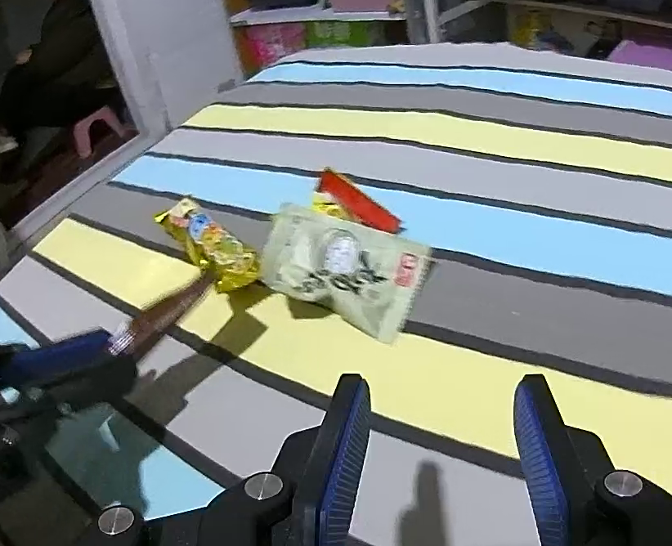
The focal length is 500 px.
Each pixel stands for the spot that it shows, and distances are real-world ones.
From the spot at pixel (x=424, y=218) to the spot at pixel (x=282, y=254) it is 9.0 centimetres.
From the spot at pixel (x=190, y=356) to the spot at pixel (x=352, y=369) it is 9.0 centimetres.
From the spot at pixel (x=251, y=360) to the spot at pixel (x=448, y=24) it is 107.3 centimetres.
